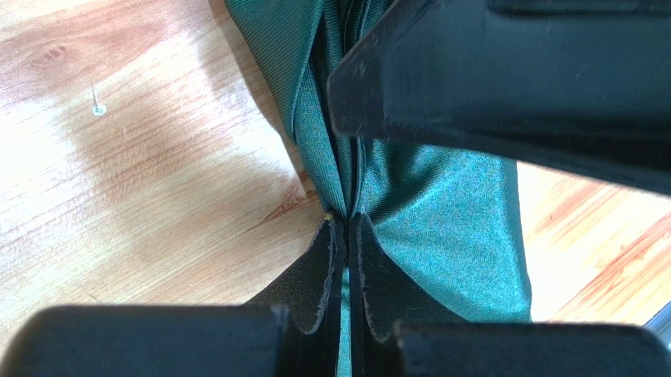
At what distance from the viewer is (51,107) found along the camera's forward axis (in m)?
0.11

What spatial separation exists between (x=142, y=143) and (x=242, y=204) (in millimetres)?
34

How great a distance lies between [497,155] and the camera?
0.07 metres

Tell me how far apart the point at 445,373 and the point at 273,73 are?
4.21 inches

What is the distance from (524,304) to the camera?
0.677 ft

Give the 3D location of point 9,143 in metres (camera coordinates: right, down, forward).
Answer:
(-0.078, -0.011, 0.109)

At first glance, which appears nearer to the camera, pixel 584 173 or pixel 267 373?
pixel 267 373

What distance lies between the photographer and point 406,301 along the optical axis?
3.19 inches

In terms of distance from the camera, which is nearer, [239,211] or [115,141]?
[115,141]

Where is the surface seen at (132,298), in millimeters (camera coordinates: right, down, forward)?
(-59, 32, 133)

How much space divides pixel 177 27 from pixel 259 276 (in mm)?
79

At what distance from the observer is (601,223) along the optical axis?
0.23 metres

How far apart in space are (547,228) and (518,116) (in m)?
0.16

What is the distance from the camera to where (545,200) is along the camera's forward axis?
0.20 metres

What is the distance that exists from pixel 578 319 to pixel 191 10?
0.24m

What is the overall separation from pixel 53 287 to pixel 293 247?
0.07 meters

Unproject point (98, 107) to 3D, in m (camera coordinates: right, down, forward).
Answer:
(-0.060, -0.021, 0.114)

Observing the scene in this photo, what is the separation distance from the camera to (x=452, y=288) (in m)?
0.18

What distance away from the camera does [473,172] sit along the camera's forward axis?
16.7cm

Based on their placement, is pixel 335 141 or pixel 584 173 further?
pixel 335 141

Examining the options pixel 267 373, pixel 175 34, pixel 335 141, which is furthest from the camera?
pixel 335 141

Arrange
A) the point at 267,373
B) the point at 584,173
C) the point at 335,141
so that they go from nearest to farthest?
1. the point at 267,373
2. the point at 584,173
3. the point at 335,141

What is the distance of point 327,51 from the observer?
0.422 ft
